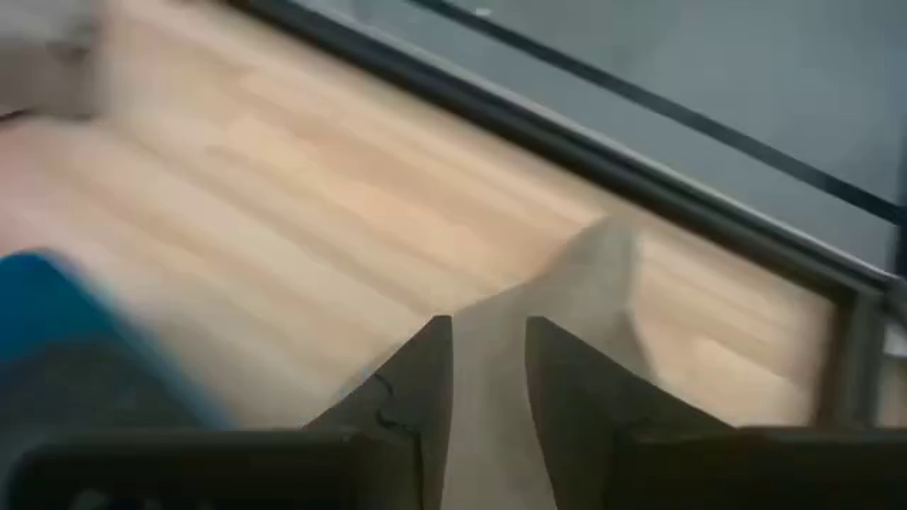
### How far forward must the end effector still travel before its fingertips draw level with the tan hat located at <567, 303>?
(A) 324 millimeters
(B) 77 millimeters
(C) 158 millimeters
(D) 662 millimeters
C

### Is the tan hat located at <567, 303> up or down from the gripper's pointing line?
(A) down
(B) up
A

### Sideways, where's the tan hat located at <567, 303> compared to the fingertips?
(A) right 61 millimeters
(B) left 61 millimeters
A

